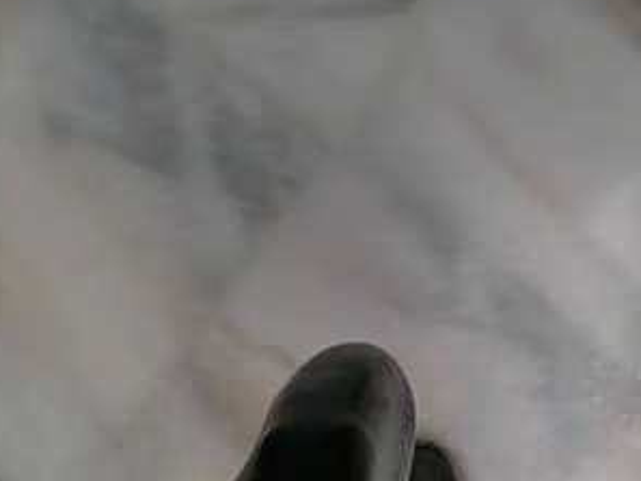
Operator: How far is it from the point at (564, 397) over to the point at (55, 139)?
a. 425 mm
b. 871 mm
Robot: a
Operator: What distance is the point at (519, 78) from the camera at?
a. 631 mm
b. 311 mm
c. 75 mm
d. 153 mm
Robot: a
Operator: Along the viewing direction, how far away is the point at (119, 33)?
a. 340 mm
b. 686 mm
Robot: b
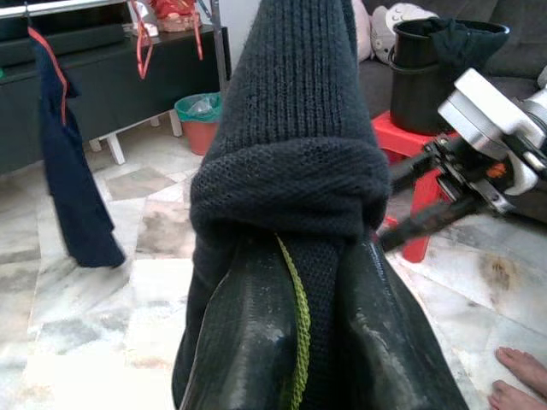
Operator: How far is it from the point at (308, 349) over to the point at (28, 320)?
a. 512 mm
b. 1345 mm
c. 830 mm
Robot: b
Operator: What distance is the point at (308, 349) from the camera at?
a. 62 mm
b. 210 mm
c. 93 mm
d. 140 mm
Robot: a
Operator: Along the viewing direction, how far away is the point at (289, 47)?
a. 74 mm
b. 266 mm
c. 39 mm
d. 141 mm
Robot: a
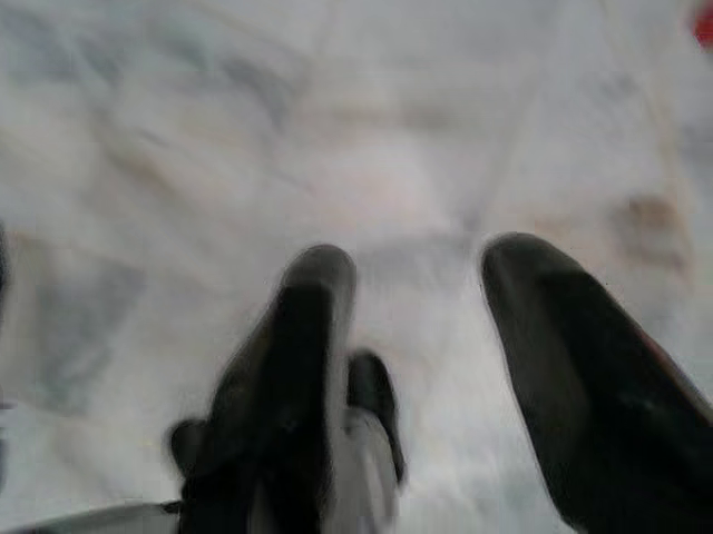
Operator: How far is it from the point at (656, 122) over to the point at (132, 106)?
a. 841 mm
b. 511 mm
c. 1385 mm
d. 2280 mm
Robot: a
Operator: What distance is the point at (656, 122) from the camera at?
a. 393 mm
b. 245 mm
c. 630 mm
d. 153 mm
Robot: c
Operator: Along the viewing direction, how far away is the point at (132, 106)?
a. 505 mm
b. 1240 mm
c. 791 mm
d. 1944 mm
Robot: c
